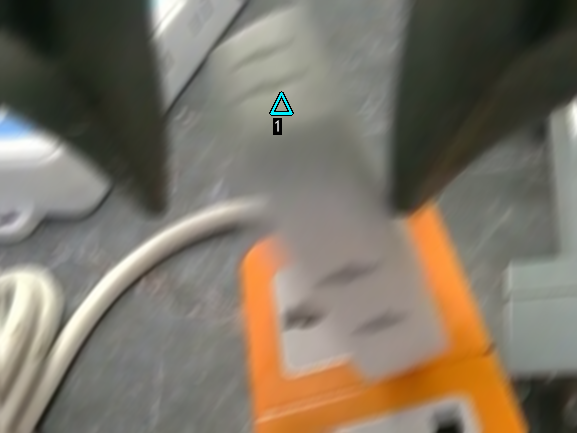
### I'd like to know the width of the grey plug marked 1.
around 2.0 centimeters

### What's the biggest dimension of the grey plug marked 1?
around 6.8 centimeters

